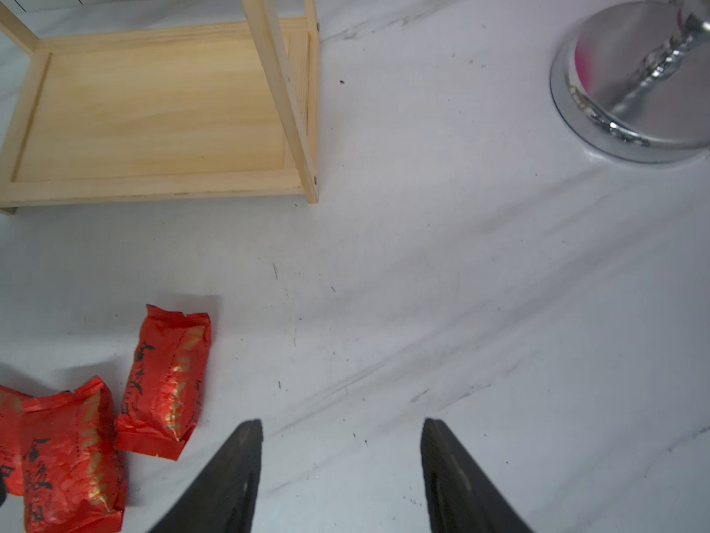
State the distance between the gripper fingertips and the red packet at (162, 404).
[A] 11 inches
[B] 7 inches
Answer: [B]
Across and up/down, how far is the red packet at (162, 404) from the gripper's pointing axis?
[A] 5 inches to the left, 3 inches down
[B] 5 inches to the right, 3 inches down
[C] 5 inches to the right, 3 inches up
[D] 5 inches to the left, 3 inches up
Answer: [A]
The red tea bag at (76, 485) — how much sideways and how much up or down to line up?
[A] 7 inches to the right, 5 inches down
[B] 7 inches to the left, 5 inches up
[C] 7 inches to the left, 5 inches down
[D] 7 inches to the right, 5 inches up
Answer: [C]
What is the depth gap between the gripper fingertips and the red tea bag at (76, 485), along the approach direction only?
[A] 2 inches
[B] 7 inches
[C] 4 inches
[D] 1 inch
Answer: [A]
